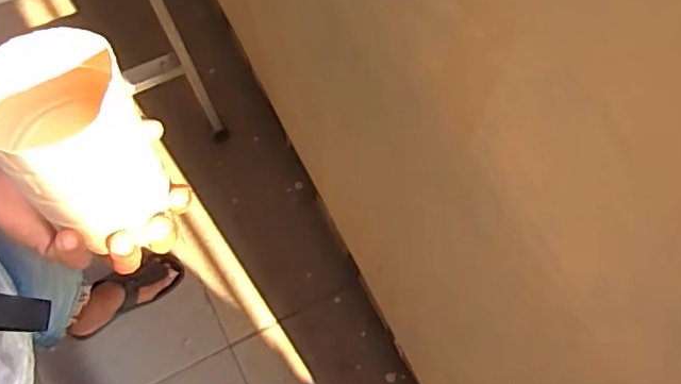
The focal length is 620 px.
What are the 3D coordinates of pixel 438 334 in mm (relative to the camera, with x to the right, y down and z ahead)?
(202, 292, 1267)

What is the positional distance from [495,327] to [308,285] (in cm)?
43.2

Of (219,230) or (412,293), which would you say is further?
(219,230)

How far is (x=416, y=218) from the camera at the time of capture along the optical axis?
1.343 meters

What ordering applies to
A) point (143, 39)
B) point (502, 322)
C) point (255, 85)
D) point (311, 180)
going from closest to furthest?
point (502, 322), point (143, 39), point (311, 180), point (255, 85)

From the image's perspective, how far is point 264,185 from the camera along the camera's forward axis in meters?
1.512

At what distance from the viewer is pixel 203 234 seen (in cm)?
144.7

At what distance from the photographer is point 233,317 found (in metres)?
1.398

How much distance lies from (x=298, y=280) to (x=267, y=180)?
0.261 meters

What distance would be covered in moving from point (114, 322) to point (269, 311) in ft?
1.104

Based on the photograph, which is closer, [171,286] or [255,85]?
[171,286]

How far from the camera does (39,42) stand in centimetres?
35.9

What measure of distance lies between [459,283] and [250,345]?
0.478 meters

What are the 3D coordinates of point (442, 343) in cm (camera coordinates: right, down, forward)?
(20.7, 30.7, 125.8)

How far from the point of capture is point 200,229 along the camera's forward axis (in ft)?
4.747

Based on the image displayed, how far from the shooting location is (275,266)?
1440 millimetres

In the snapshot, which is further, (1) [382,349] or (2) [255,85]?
(2) [255,85]

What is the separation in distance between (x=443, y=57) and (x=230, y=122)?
45.66 inches

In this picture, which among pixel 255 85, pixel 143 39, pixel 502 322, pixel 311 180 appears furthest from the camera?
pixel 255 85

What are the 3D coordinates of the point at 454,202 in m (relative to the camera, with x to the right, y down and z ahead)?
(0.244, 0.022, 1.312)

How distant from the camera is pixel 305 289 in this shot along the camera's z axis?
1419mm

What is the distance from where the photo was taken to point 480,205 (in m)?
1.275

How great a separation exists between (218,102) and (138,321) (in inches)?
24.47
